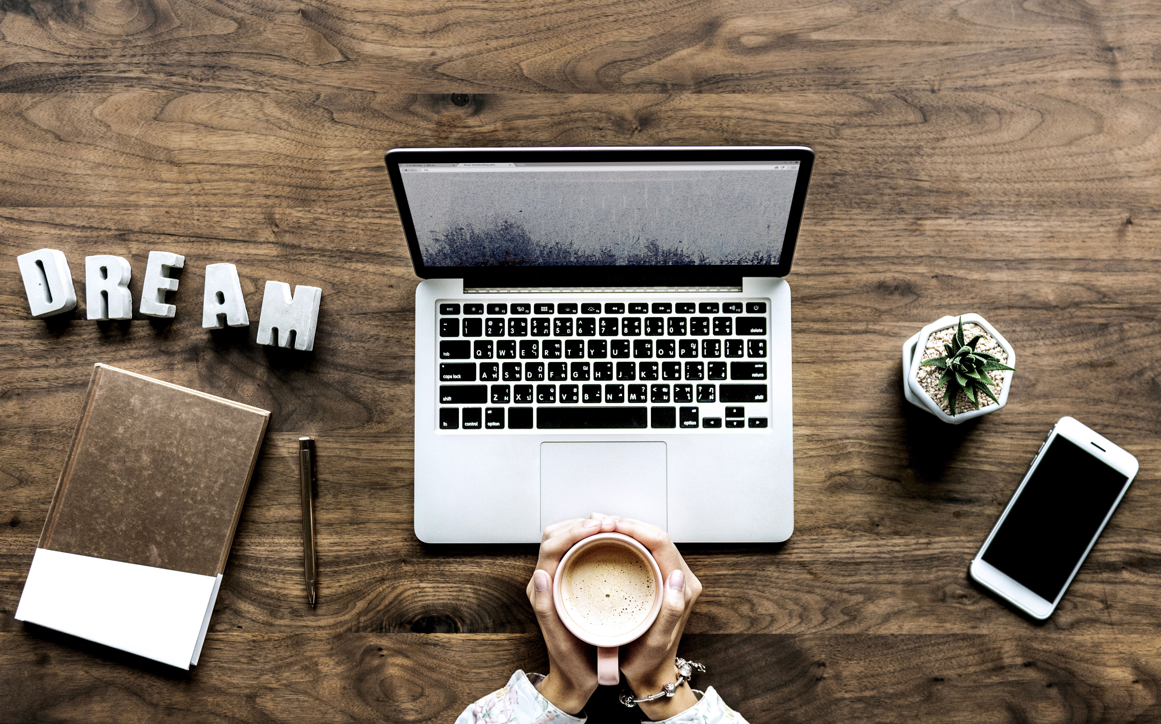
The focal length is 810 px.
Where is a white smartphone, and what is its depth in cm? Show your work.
Location: (1054, 518)
Opposite edges: (1008, 599), (1101, 436)
Apparent size = √((1101 − 1008)² + (599 − 436)²) = 188 px
Physical size ≈ 15.4 cm
Distance from the camera = focal length × physical size / apparent size = 810 × 15.4 / 188 = 66.4 cm
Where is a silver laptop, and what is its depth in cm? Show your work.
Location: (601, 338)
Opposite edges: (493, 150), (720, 540)
Apparent size = √((720 − 493)² + (540 − 150)²) = 451 px
Physical size ≈ 36.7 cm
Distance from the camera = focal length × physical size / apparent size = 810 × 36.7 / 451 = 65.9 cm
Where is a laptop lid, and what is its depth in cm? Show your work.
Location: (600, 212)
Opposite edges: (402, 216), (799, 212)
Apparent size = √((799 − 402)² + (216 − 212)²) = 397 px
Physical size ≈ 30.2 cm
Distance from the camera = focal length × physical size / apparent size = 810 × 30.2 / 397 = 61.6 cm
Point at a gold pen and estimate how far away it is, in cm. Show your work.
Location: (308, 511)
Opposite edges: (306, 438), (311, 607)
Apparent size = √((311 − 306)² + (607 − 438)²) = 169 px
Physical size ≈ 14.2 cm
Distance from the camera = focal length × physical size / apparent size = 810 × 14.2 / 169 = 68.1 cm
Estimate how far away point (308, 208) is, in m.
0.70
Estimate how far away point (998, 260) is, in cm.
69.6
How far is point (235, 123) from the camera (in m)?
0.71
